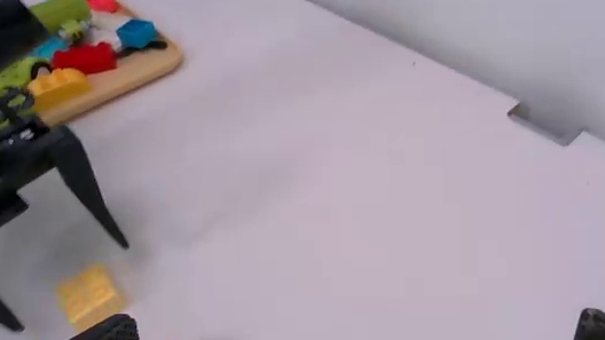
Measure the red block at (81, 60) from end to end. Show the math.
Actual size: about 6.8 cm
Edges: (52, 65), (115, 55)
Apparent size = sqrt((115 - 52)^2 + (65 - 55)^2) = 64 px
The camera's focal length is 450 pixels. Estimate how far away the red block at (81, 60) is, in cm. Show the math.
Depth = focal length * actual size / apparent size = 450 * 6.8 / 64 = 47.8 cm
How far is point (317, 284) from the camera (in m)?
0.32
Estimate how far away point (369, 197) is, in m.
0.38
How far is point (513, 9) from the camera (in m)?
0.44
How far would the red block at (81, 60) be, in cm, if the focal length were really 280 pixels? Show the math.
Depth = focal length * actual size / apparent size = 280 * 6.8 / 64 = 29.8 cm
